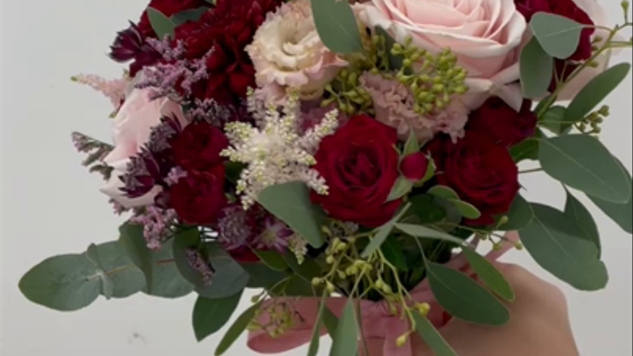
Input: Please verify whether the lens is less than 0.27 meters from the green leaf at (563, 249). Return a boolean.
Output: false
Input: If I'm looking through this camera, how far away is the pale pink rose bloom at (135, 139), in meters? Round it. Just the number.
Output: 0.65
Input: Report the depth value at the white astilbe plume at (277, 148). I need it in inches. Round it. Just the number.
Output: 23
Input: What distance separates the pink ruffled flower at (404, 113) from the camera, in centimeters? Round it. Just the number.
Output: 61
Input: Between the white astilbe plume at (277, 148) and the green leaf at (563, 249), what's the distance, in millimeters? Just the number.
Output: 155
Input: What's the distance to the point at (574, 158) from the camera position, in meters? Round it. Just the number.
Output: 0.60
